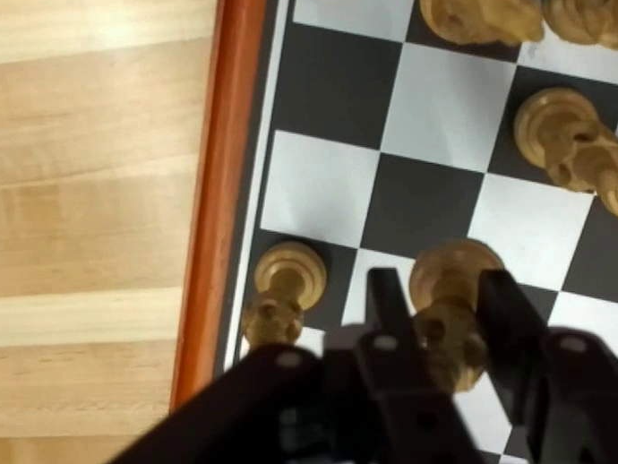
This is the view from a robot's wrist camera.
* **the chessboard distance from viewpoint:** 0.251 metres
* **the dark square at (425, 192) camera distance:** 0.251 metres
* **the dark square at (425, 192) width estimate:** 0.039 metres
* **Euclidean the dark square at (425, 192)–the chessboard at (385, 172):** 0.017 metres
